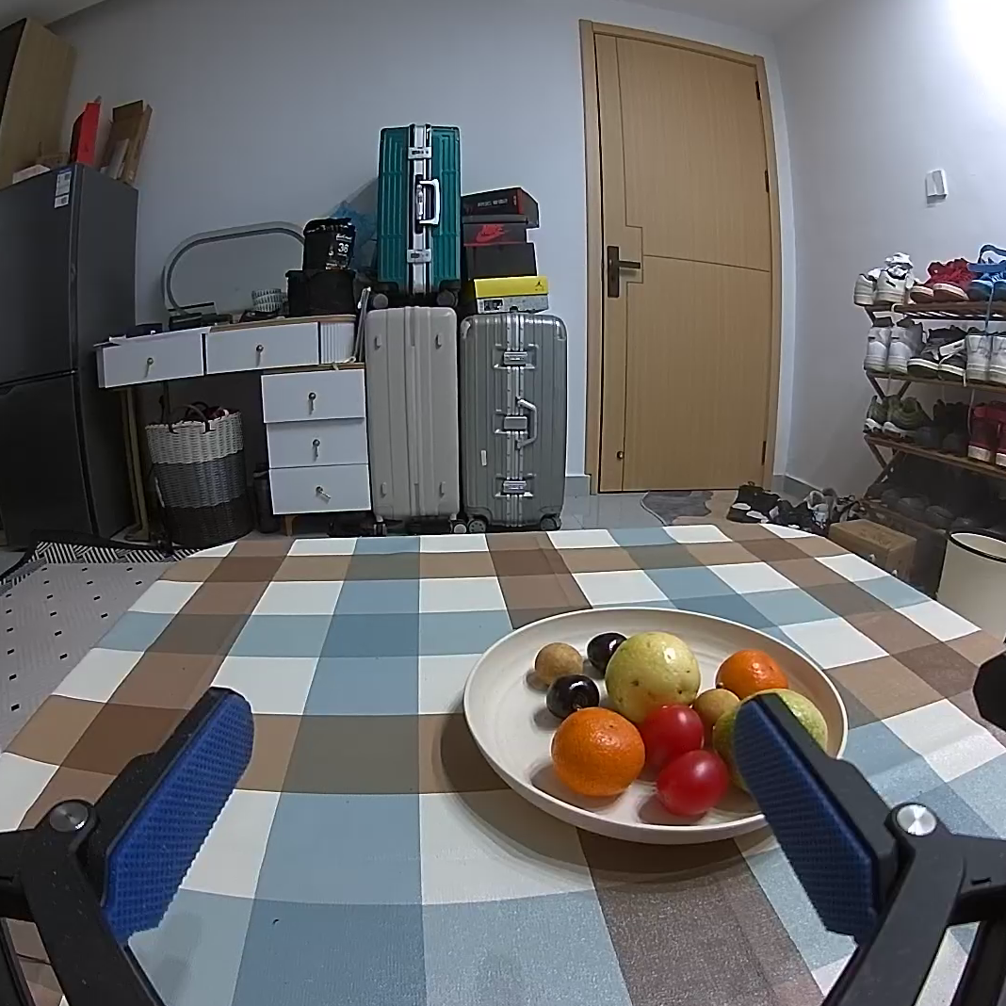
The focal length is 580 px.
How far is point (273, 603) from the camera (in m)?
0.43
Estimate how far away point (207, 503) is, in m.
1.81
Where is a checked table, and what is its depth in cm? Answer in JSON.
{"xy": [358, 877], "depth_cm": 19.1}
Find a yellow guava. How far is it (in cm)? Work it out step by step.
Pixel: (651, 675)
Edge pixels: (606, 692), (696, 656)
Span in the image = √((696 - 606)² + (692 - 656)²) = 97 px
Physical span ≈ 4.7 cm
Depth = focal length · physical span / span in the image = 580 · 4.7 / 97 = 28.1 cm
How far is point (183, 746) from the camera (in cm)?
7.4
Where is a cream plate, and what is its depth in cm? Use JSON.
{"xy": [509, 689], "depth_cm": 30.6}
